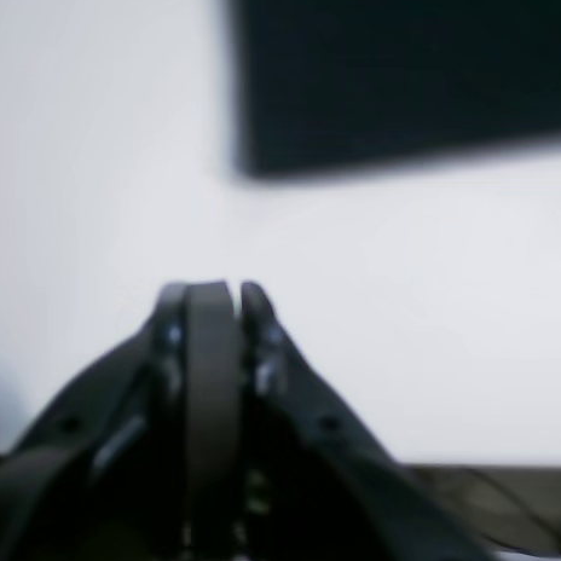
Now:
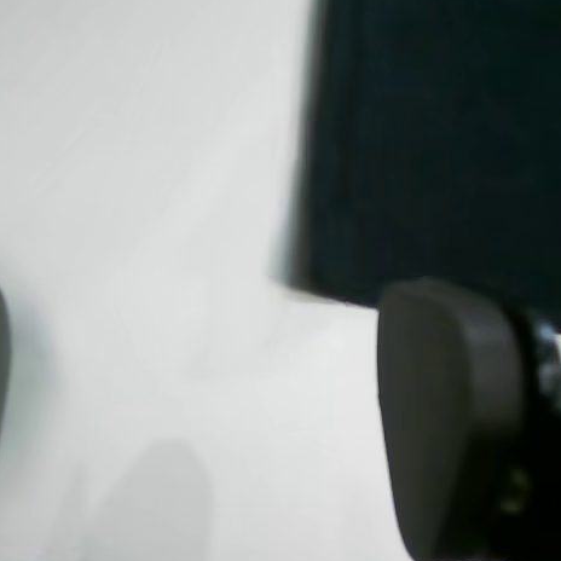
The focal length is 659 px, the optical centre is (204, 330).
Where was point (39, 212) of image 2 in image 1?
[72, 184]
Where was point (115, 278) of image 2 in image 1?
[133, 219]
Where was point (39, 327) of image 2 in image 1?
[81, 270]
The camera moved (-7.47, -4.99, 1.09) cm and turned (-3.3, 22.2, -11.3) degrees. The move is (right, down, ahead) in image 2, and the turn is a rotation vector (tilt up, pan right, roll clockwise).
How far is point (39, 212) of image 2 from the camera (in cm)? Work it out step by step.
Same point in image 1: (72, 184)
Lens distortion: small
Corrected for the turn = (72, 184) rotated by (3.3, -22.2, 11.3) degrees = (-191, 60)
Disparity in x = -191 − 39 = -230 px
Pixels from centre = -191 − 204 = -395 px
Depth = (focal length × move right − pixels from centre × move ahead) ÷ disparity = (659 × (-7.47) − (-395) × 1.09) ÷ (-230) = (-4922.73 − (-430.55)) ÷ (-230) = -4492.18 ÷ (-230) = 19.5 cm
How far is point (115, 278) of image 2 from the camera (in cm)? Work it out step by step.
Same point in image 1: (133, 219)
Lens distortion: small
Corrected for the turn = (133, 219) rotated by (3.3, -22.2, 11.3) degrees = (-120, 122)
Disparity in x = -120 − 115 = -235 px
Pixels from centre = -120 − 204 = -324 px
Depth = (focal length × move right − pixels from centre × move ahead) ÷ disparity = (659 × (-7.47) − (-324) × 1.09) ÷ (-235) = (-4922.73 − (-353.16)) ÷ (-235) = -4569.57 ÷ (-235) = 19.4 cm
